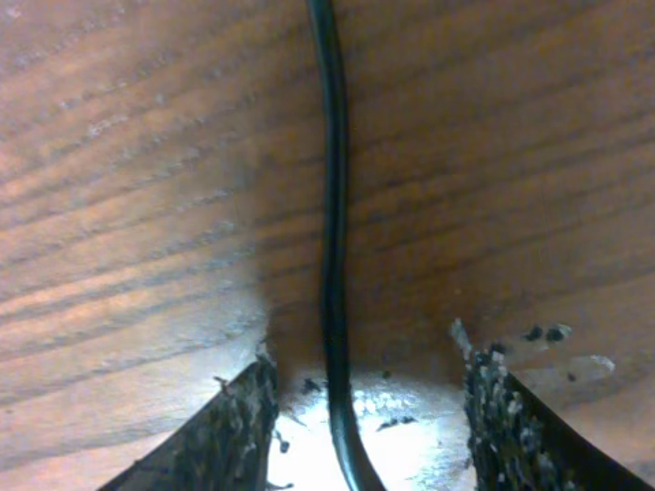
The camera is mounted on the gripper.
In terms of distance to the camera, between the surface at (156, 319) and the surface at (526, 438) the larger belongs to the surface at (156, 319).
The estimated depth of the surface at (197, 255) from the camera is ten centimetres.
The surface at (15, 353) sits eleven centimetres from the camera.
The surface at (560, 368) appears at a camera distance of nine centimetres.
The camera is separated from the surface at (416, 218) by nine centimetres.
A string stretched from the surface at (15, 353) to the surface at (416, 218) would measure ten centimetres.
